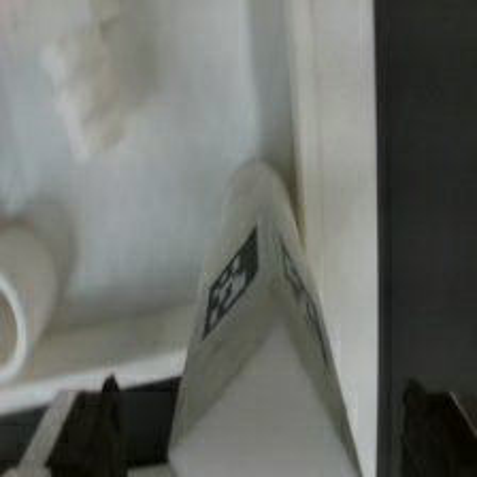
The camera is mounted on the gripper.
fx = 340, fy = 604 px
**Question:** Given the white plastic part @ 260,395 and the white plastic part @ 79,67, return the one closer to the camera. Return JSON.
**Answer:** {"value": "white plastic part @ 260,395"}

